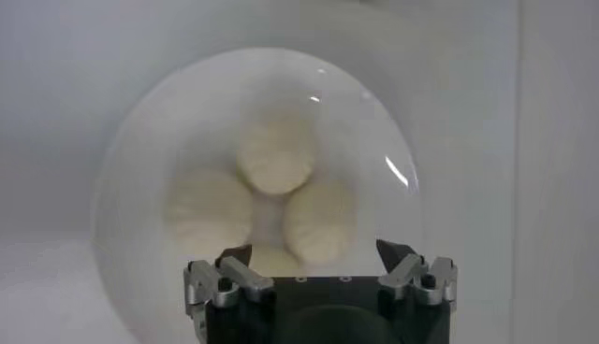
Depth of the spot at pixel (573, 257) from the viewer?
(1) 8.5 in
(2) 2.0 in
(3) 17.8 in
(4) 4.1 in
3
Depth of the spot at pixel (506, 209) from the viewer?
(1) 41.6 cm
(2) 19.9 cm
1
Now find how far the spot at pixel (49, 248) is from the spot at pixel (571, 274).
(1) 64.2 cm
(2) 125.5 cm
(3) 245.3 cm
1
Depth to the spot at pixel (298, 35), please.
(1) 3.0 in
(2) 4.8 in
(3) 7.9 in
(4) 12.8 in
4
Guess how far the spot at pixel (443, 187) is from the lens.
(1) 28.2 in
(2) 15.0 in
2
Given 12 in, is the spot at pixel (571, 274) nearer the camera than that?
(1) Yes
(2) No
2
